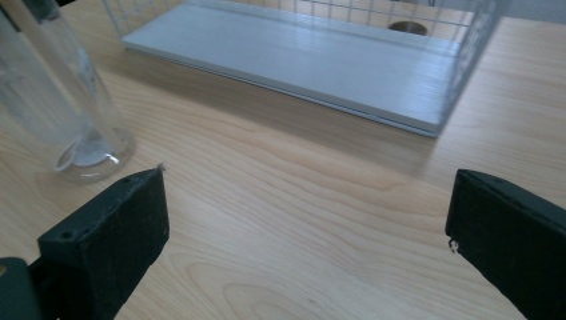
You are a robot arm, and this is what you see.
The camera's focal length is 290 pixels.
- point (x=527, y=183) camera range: 0.23 metres
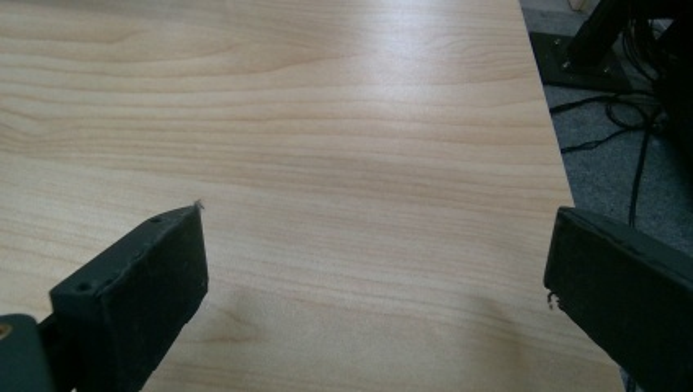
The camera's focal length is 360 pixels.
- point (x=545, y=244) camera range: 0.14 metres
